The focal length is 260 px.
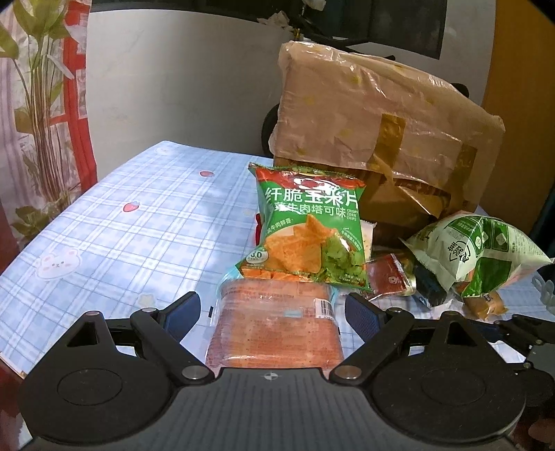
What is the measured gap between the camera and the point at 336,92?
23.2 cm

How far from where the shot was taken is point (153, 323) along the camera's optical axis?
0.082 m

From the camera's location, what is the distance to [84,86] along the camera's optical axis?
487 mm

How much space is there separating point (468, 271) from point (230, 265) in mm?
236

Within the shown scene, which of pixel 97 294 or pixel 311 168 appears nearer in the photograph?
pixel 97 294

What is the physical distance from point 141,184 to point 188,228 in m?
0.165

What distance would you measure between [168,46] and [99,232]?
1051 millimetres

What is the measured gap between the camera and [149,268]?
252mm

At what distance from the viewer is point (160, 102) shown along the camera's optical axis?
100.5cm

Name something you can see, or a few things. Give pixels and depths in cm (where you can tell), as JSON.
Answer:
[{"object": "green corn chip bag", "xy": [309, 229], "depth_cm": 22.1}, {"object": "big brown paper bag", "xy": [382, 132], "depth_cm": 24.9}, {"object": "plant-print curtain", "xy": [38, 104]}, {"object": "blue checked tablecloth", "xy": [121, 222], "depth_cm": 30.8}, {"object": "clear-wrapped bread pack", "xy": [274, 326]}]

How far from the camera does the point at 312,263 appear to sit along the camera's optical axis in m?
0.225

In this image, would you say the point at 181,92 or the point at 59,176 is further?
the point at 181,92

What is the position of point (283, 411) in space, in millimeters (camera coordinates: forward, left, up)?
(46, -2, -38)

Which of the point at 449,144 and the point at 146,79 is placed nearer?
the point at 449,144

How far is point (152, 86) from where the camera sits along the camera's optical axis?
0.930 metres

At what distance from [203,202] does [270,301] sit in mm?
229

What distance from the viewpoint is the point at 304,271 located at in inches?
8.90

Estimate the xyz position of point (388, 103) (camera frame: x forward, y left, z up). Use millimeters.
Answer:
(229, -123, 138)
